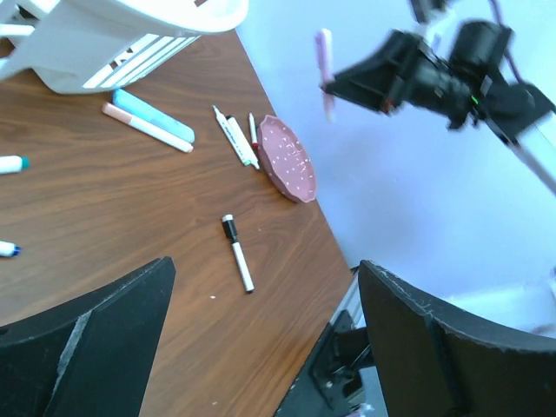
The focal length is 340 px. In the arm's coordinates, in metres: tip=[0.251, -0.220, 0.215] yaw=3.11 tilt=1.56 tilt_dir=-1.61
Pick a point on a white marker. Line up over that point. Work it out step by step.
White marker: pixel (241, 268)
Going straight down, the gripper lands at: (47, 361)
Error right in the image: about 0.182 m
Error up in the image: about 0.164 m
Image right, in the arm's axes = (cos(yaw), sin(yaw)) = (cos(3.11), sin(3.11)) = (-1.000, 0.032)
Image up, in the arm's axes = (-sin(yaw), cos(yaw)) = (-0.032, -1.000)
Move = error right * image right + error up * image up = 0.182 * (-1.000, 0.032) + 0.164 * (-0.032, -1.000) = (-0.187, -0.158) m
New position = tip + move = (0.251, -0.220) + (-0.187, -0.158) = (0.064, -0.378) m
Length of the move = sqrt((-0.187)^2 + (-0.158)^2) = 0.245 m
Lined up before moving (within 0.02 m)? 0.245 >= 0.02, so no
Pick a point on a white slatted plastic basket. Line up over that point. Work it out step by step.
White slatted plastic basket: pixel (112, 38)
Going straight down, the gripper lands at: (47, 361)
Error right in the image: about -0.092 m, after correcting for the viewing angle (in raw pixels, the point is right of the landing spot)
Error up in the image: about 0.205 m
Image right, in the arm's axes = (cos(yaw), sin(yaw)) = (cos(3.11), sin(3.11)) = (-1.000, 0.032)
Image up, in the arm's axes = (-sin(yaw), cos(yaw)) = (-0.032, -1.000)
Move = error right * image right + error up * image up = -0.092 * (-1.000, 0.032) + 0.205 * (-0.032, -1.000) = (0.085, -0.208) m
New position = tip + move = (0.251, -0.220) + (0.085, -0.208) = (0.336, -0.428) m
Length of the move = sqrt(0.085^2 + (-0.208)^2) = 0.225 m
Lined up before moving (within 0.02 m)? 0.225 >= 0.02, so no
